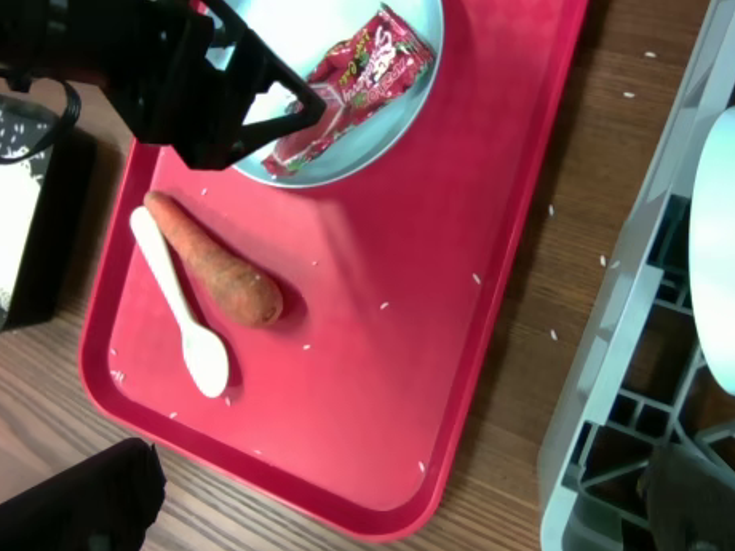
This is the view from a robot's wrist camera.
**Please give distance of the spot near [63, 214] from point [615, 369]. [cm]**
Straight line: 41.7cm.

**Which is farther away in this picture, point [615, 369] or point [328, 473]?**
Point [328, 473] is more distant.

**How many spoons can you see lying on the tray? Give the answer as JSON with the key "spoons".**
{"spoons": 1}

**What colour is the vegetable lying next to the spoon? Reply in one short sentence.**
The vegetable is orange.

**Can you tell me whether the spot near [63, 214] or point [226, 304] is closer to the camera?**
That's point [226, 304].

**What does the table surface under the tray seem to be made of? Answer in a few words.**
Wood, or a wood-look finish.

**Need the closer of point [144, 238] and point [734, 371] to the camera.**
Point [734, 371] is nearer the lens.

